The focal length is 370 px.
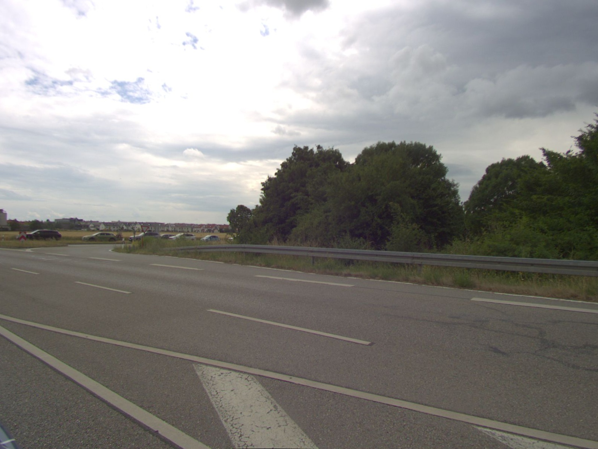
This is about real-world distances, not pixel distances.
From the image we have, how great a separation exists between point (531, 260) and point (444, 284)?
1.90 m

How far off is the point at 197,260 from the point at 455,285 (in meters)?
12.2

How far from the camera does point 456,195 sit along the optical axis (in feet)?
98.6

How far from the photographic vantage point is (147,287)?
9.29 meters

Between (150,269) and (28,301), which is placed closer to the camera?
(28,301)

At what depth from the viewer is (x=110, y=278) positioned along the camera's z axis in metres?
11.2

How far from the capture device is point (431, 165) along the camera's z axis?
30.9 metres

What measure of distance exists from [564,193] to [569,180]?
4.69 feet

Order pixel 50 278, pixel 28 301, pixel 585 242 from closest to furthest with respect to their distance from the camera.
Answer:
pixel 28 301 < pixel 50 278 < pixel 585 242

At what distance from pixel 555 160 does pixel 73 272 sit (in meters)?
20.8

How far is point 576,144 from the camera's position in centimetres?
1703

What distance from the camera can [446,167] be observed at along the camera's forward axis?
99.0 feet

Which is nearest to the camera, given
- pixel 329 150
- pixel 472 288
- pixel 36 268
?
pixel 472 288

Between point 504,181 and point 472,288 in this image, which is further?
point 504,181

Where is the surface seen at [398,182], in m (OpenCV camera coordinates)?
(4.73, -1.98, 18.29)

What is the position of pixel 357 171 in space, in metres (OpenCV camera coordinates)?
(3.38, -3.03, 22.24)

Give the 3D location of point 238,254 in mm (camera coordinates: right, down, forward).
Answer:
(-2693, 1279, 16401)

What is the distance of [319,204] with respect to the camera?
2302cm

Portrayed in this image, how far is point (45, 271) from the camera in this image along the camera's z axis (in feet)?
43.4

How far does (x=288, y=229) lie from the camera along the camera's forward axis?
1110 inches

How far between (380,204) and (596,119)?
9.30m

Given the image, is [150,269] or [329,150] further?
[329,150]

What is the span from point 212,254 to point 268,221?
12.5 meters
